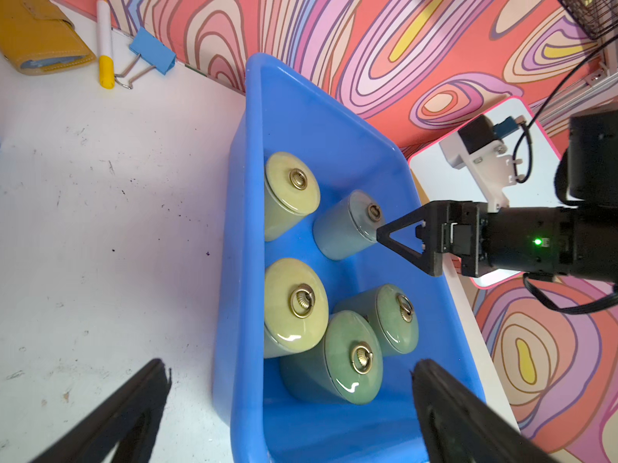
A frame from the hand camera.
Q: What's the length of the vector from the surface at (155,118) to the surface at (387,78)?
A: Approx. 0.452 m
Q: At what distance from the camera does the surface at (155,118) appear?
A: Approx. 0.319 m
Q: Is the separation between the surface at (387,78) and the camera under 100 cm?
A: Yes
